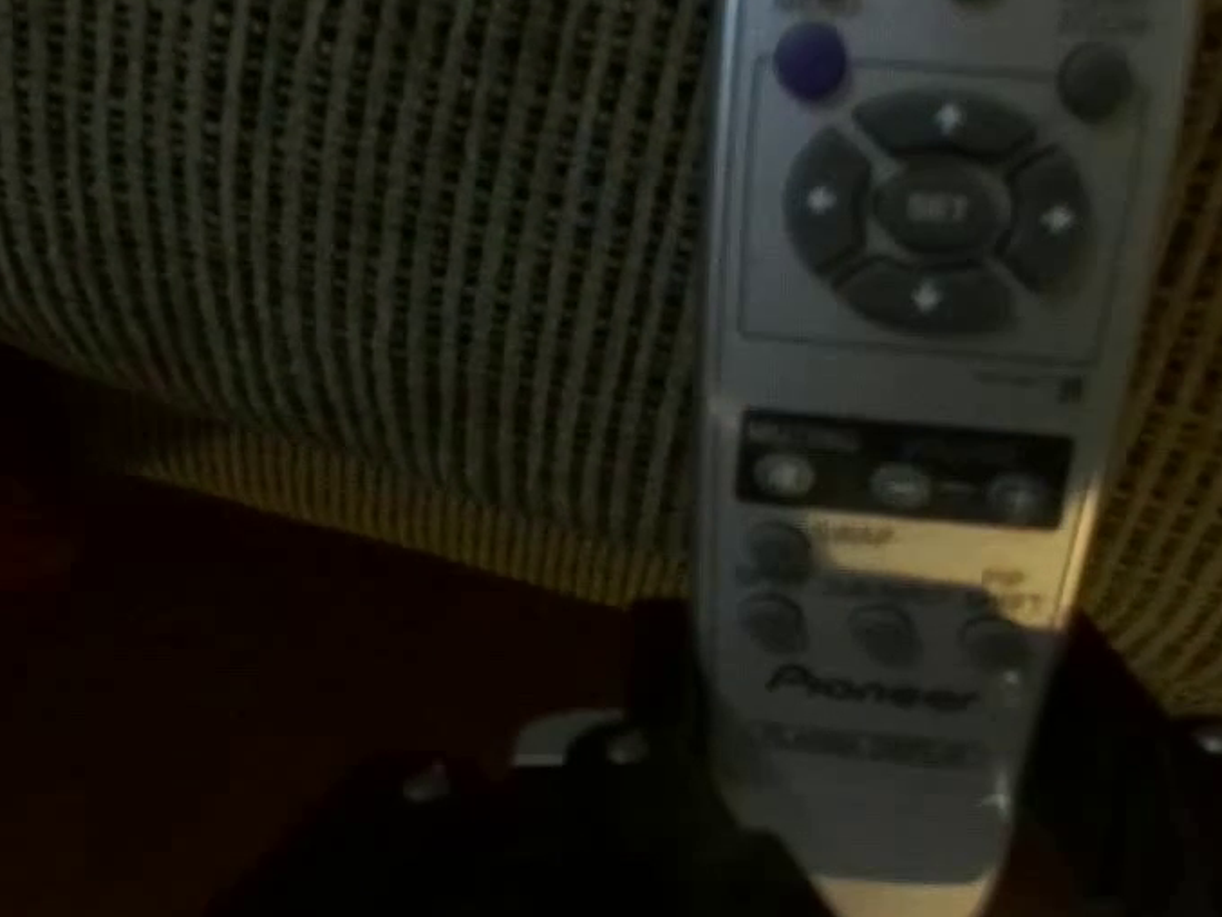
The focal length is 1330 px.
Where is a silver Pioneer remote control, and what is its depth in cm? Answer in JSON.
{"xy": [962, 0], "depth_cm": 12.2}
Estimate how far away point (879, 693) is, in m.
0.153
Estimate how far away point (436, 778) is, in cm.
11.8
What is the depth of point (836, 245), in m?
0.132
